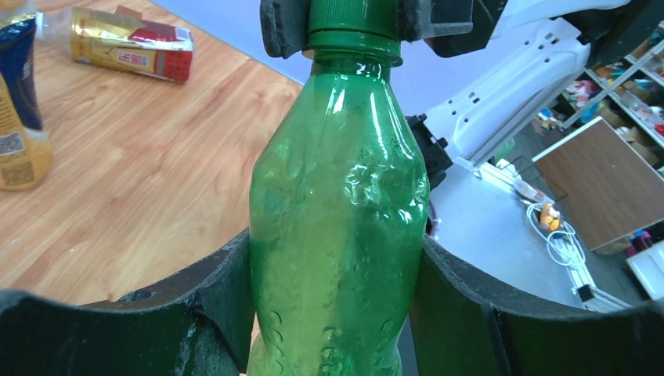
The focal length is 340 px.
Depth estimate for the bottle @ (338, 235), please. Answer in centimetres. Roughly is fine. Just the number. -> 9
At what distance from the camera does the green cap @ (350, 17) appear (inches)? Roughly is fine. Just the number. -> 4
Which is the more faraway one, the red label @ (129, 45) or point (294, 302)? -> red label @ (129, 45)
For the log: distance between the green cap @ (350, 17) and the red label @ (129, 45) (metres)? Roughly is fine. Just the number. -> 0.46
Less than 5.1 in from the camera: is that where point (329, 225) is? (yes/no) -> Yes
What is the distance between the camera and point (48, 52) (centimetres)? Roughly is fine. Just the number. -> 43
